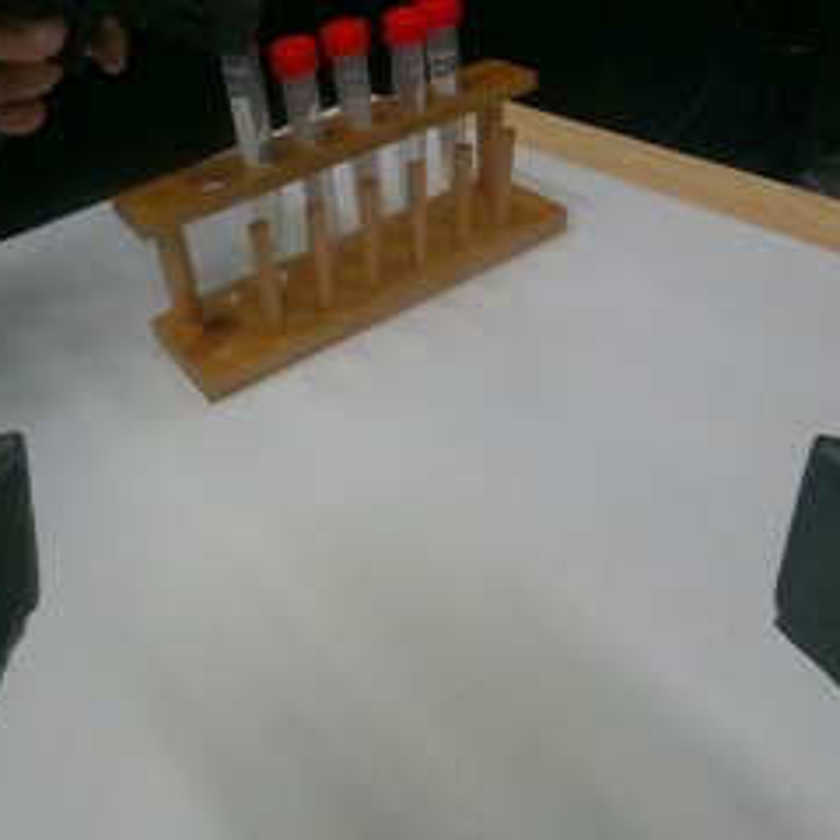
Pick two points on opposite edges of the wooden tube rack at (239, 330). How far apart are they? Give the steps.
Real span ≈ 19.7 cm
Edges: (174, 293), (510, 171)
Span in the image = √((510 − 174)² + (293 − 171)²) = 357 px
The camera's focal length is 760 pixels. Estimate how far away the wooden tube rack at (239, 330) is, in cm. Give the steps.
Depth = focal length × real span / span in the image = 760 × 19.7 / 357 = 41.9 cm
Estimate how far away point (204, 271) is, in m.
0.46
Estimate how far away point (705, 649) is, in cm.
25.1
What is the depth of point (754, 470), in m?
0.30
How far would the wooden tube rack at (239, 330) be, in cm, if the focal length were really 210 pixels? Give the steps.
Depth = focal length × real span / span in the image = 210 × 19.7 / 357 = 11.6 cm
